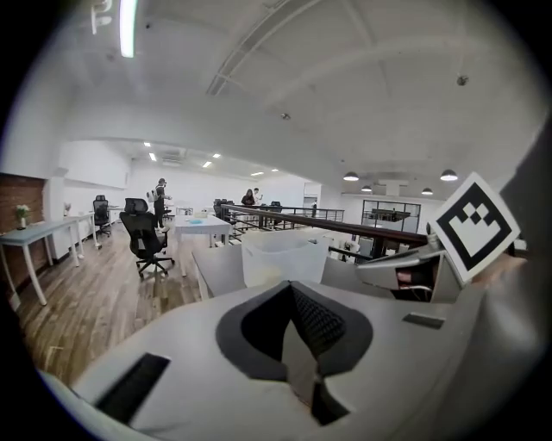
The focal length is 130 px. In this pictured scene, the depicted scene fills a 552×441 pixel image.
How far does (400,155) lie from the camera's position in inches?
129.88

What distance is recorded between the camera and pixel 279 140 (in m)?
3.131

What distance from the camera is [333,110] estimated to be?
239.3cm

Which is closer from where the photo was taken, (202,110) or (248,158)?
(202,110)

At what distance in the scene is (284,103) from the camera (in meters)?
2.348

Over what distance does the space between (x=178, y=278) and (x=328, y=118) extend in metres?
4.381

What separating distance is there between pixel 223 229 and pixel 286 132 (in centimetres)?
297.8

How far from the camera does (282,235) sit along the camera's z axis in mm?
661

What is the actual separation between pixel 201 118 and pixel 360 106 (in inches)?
130.28

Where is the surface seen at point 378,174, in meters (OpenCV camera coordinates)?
(4.162, -1.956, 4.993)

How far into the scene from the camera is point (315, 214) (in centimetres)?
575.2

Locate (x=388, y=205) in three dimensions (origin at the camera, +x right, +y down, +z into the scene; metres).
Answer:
(4.979, -0.589, 5.342)

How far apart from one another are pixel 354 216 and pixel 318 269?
6.836 meters

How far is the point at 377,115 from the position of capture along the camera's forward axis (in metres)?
2.180

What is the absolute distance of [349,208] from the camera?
6.526 meters

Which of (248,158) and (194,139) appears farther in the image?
(248,158)

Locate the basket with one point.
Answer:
(280, 259)

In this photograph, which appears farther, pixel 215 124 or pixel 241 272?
pixel 215 124
